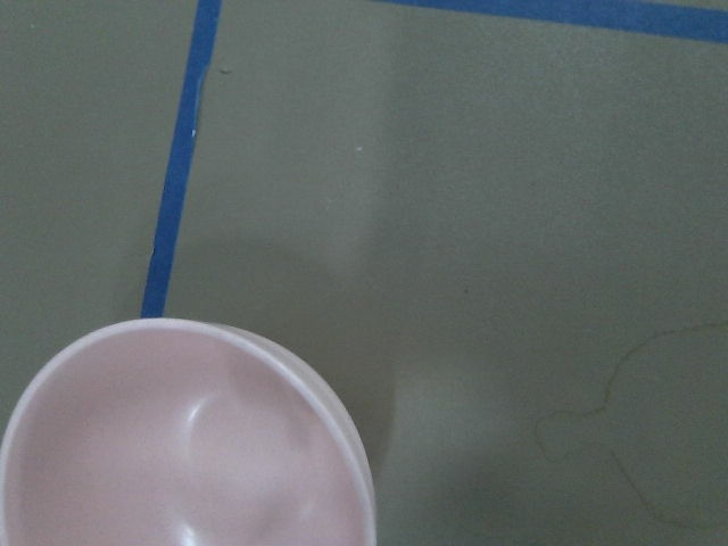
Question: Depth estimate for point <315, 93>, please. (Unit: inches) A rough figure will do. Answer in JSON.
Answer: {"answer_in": 8}

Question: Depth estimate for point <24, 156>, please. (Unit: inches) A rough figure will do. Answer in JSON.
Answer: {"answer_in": 9}

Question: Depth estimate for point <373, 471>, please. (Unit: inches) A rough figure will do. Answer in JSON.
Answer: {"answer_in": 8}

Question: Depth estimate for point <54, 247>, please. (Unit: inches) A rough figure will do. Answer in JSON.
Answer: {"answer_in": 9}

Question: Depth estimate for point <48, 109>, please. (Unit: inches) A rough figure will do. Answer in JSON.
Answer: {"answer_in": 9}

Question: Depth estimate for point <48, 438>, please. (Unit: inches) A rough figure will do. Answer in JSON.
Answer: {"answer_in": 7}

